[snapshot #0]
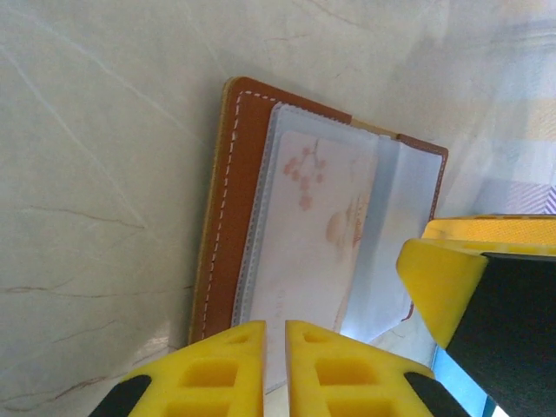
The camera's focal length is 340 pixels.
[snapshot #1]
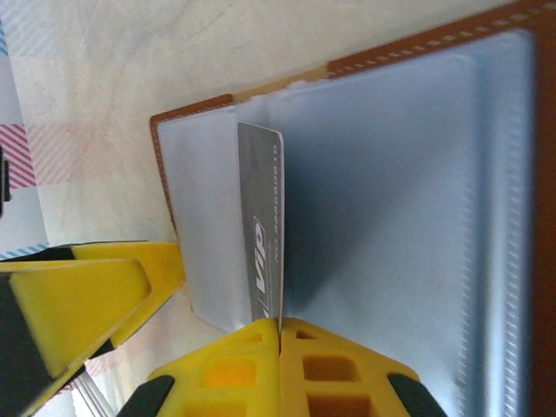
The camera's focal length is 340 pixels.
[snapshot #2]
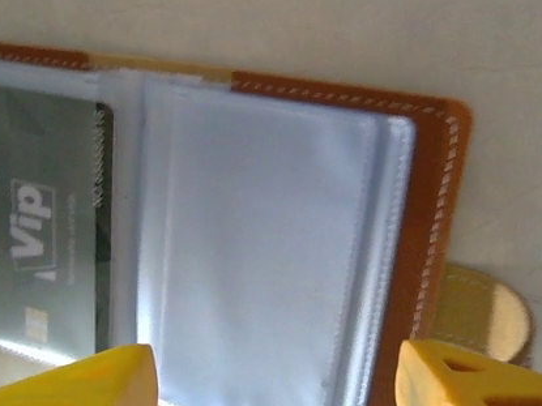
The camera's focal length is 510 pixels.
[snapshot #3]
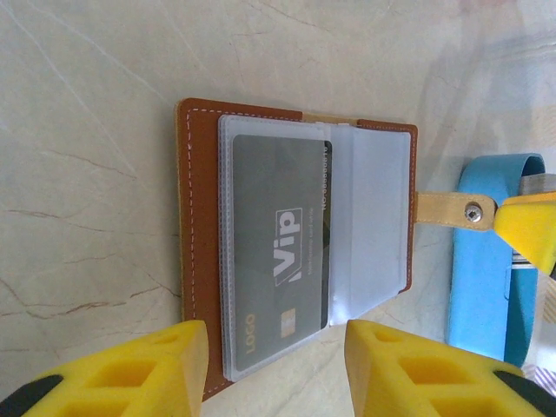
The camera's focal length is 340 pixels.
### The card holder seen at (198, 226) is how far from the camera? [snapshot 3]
11.1 cm

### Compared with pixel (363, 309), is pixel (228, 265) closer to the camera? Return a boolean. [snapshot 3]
True

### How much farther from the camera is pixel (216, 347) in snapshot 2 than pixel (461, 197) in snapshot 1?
7.2 cm

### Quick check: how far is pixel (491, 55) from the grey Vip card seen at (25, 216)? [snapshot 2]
13.5 cm

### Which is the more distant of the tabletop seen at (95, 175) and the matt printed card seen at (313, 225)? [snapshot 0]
The matt printed card

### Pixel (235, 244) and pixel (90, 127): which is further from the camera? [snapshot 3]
Pixel (235, 244)

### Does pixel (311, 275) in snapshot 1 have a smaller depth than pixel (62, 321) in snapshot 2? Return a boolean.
True

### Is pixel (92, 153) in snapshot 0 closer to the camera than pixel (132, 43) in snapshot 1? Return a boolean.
True

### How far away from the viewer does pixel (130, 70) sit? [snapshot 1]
18.5 cm

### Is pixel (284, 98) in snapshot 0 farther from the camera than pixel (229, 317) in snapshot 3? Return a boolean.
False

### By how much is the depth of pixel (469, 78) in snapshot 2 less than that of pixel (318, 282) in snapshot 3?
3.5 cm

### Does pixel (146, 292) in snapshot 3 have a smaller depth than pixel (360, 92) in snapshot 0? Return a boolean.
True

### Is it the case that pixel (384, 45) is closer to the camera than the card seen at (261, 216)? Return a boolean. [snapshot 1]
True

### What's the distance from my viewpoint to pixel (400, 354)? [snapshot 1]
8.9 cm

